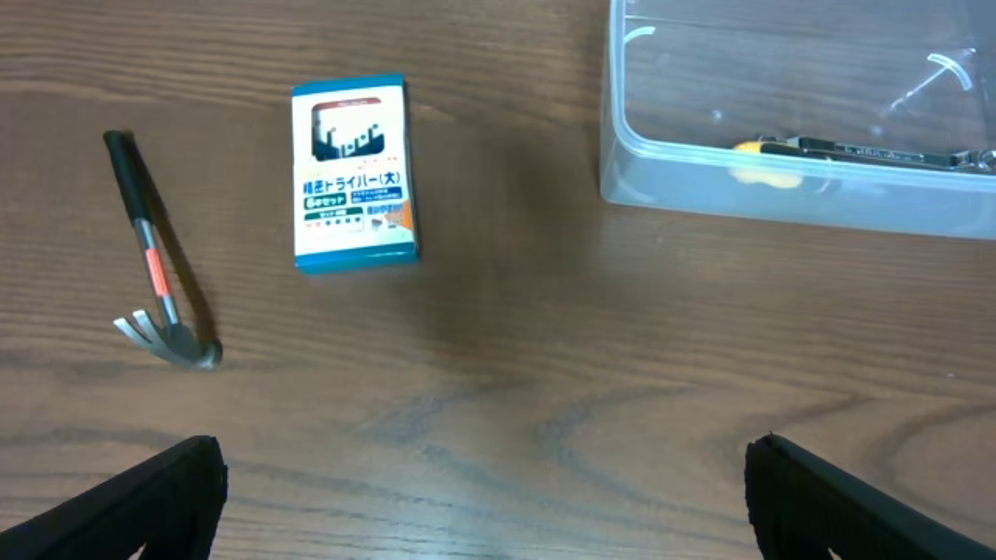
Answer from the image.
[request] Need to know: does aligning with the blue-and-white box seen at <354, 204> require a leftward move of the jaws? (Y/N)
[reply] Y
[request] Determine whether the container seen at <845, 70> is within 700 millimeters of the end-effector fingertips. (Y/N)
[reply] Y
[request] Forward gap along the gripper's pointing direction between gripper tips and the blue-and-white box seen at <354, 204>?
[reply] 24.3 centimeters
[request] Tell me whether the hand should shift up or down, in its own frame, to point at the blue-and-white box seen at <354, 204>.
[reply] down
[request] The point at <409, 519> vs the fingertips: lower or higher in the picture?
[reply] lower
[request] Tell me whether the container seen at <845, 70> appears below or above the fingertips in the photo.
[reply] above
